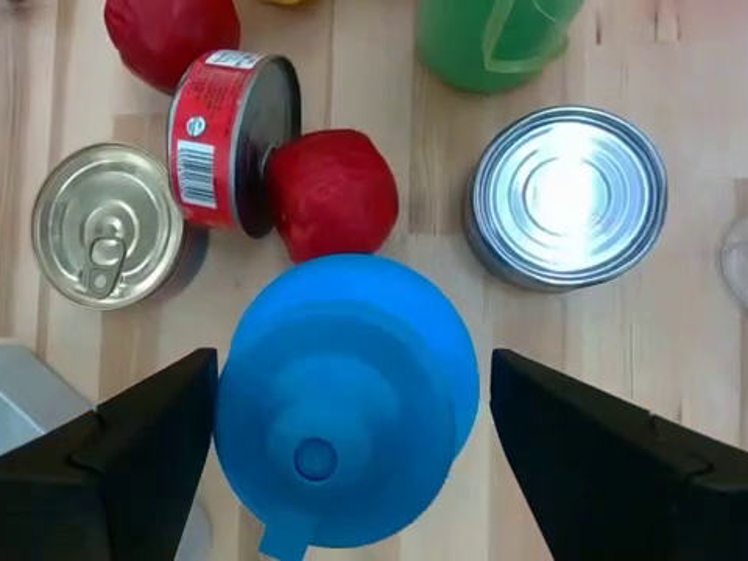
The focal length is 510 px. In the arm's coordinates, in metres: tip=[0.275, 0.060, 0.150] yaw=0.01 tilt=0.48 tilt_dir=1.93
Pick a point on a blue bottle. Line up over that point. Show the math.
Blue bottle: pixel (343, 396)
Going straight down, the gripper lands at: (354, 367)
Offset right in the picture ≈ 0.000 m
Offset up in the picture ≈ -0.004 m
Picture right, in the arm's axes = (cos(yaw), sin(yaw)) = (cos(0.01), sin(0.01)) = (1.000, 0.010)
Picture up, in the arm's axes = (-sin(yaw), cos(yaw)) = (-0.010, 1.000)
Move = offset right × picture right + offset up × picture up = 0.000 × (1.000, 0.010) + (-0.004) × (-0.010, 1.000) = (0.000, -0.004) m
Goal = tip + move = (0.275, 0.060) + (0.000, -0.004) = (0.275, 0.056) m
Distance to move = √(0.000² + (-0.004)²) = 0.004 m
Lined up before moving (within 0.02 m)? 0.004 < 0.02, so yes
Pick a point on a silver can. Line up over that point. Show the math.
Silver can: pixel (569, 197)
Going straight down, the gripper lands at: (354, 367)
Offset right in the picture ≈ 0.086 m
Offset up in the picture ≈ 0.066 m
Picture right, in the arm's axes = (cos(yaw), sin(yaw)) = (cos(0.01), sin(0.01)) = (1.000, 0.010)
Picture up, in the arm's axes = (-sin(yaw), cos(yaw)) = (-0.010, 1.000)
Move = offset right × picture right + offset up × picture up = 0.086 × (1.000, 0.010) + 0.066 × (-0.010, 1.000) = (0.085, 0.067) m
Goal = tip + move = (0.275, 0.060) + (0.085, 0.067) = (0.360, 0.127) m
Distance to move = √(0.085² + 0.067²) = 0.108 m
Lined up before moving (within 0.02 m)? 0.108 ≥ 0.02, so no
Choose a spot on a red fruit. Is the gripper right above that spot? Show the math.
Red fruit: pixel (334, 190)
Going straight down, the gripper lands at: (354, 367)
Offset right in the picture ≈ -0.016 m
Offset up in the picture ≈ 0.065 m
Picture right, in the arm's axes = (cos(yaw), sin(yaw)) = (cos(0.01), sin(0.01)) = (1.000, 0.010)
Picture up, in the arm's axes = (-sin(yaw), cos(yaw)) = (-0.010, 1.000)
Move = offset right × picture right + offset up × picture up = -0.016 × (1.000, 0.010) + 0.065 × (-0.010, 1.000) = (-0.017, 0.065) m
Goal = tip + move = (0.275, 0.060) + (-0.017, 0.065) = (0.258, 0.125) m
Distance to move = √((-0.017)² + 0.065²) = 0.067 m
Lined up (within 0.02 m)? 0.067 ≥ 0.02, so no
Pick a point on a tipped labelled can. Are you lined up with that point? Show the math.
Tipped labelled can: pixel (223, 139)
Going straight down, the gripper lands at: (354, 367)
Offset right in the picture ≈ -0.059 m
Offset up in the picture ≈ 0.084 m
Picture right, in the arm's axes = (cos(yaw), sin(yaw)) = (cos(0.01), sin(0.01)) = (1.000, 0.010)
Picture up, in the arm's axes = (-sin(yaw), cos(yaw)) = (-0.010, 1.000)
Move = offset right × picture right + offset up × picture up = -0.059 × (1.000, 0.010) + 0.084 × (-0.010, 1.000) = (-0.060, 0.083) m
Goal = tip + move = (0.275, 0.060) + (-0.060, 0.083) = (0.215, 0.143) m
Distance to move = √((-0.060)² + 0.083²) = 0.102 m
Lined up (within 0.02 m)? 0.102 ≥ 0.02, so no
